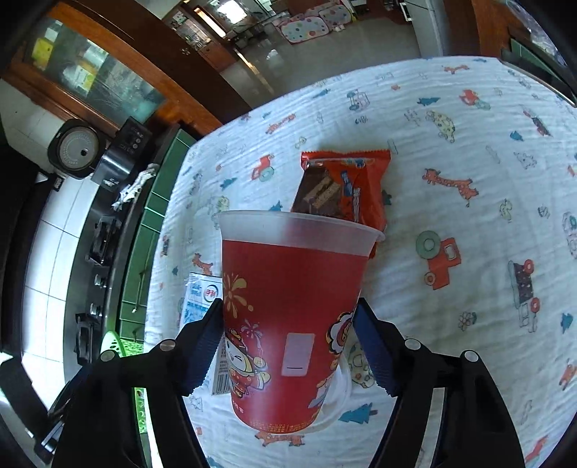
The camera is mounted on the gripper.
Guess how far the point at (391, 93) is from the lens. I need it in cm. 20.4 centimetres
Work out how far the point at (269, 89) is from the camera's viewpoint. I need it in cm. 204.3 centimetres
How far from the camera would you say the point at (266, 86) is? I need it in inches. 83.4 inches
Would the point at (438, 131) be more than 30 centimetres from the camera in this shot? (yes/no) no
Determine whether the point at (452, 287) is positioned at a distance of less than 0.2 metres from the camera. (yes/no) yes
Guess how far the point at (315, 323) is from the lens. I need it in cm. 8.2 centimetres
